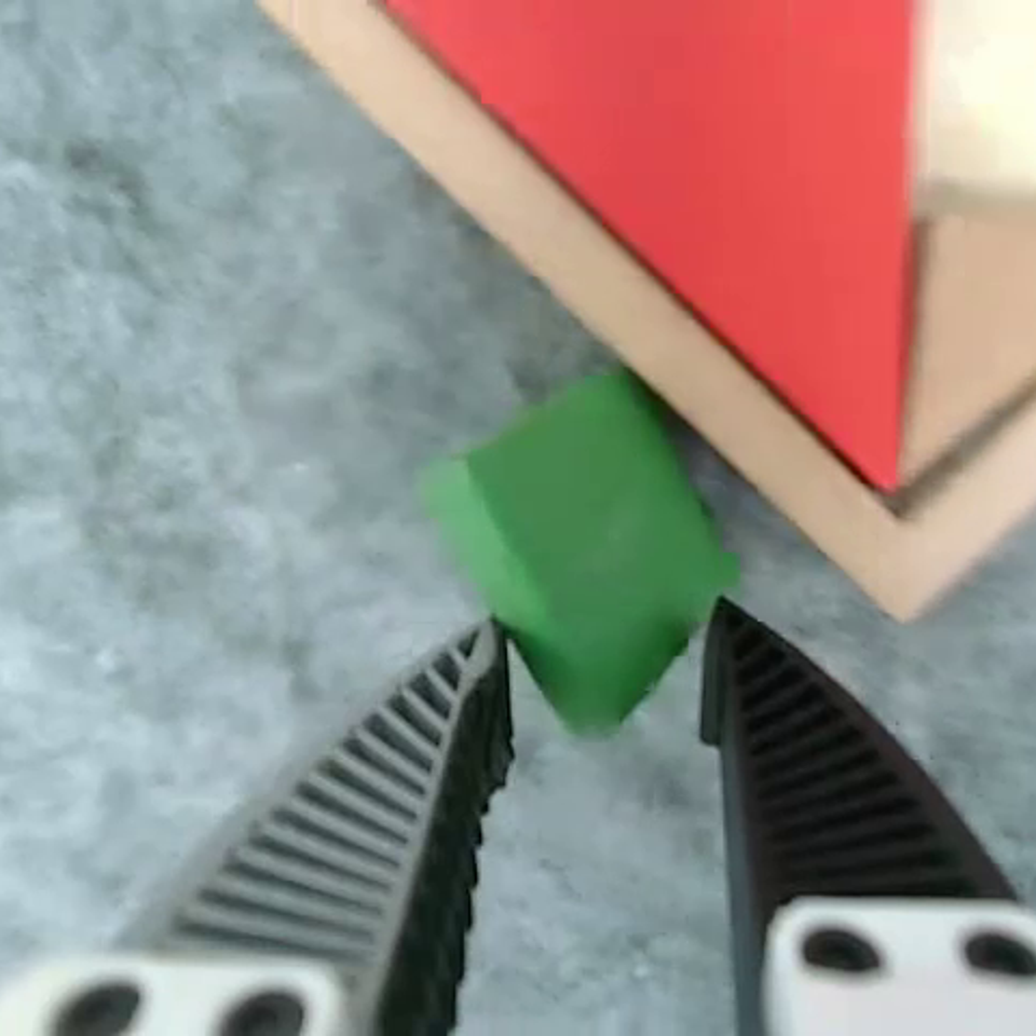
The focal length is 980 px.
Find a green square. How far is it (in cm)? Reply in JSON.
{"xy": [581, 547], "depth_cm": 11.3}
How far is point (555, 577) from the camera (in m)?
0.111
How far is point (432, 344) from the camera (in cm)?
12.5
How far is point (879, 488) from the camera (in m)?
0.121
